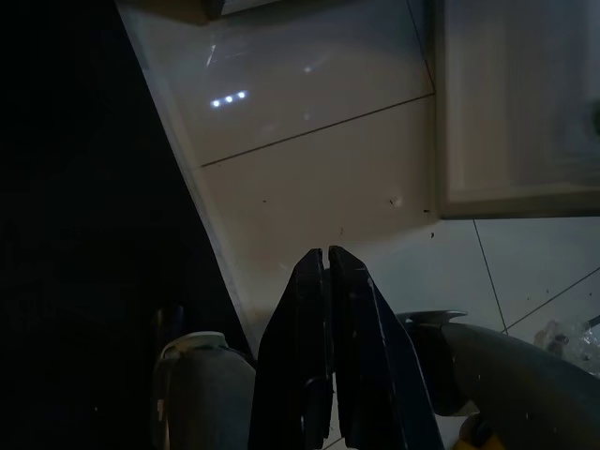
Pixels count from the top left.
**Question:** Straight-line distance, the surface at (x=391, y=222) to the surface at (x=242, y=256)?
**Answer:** 324 mm or so.

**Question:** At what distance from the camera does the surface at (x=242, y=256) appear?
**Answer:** 677 mm, roughly.

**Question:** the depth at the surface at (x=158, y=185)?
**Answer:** 627 mm.

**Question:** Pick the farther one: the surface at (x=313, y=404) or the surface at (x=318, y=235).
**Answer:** Probably the surface at (x=318, y=235).

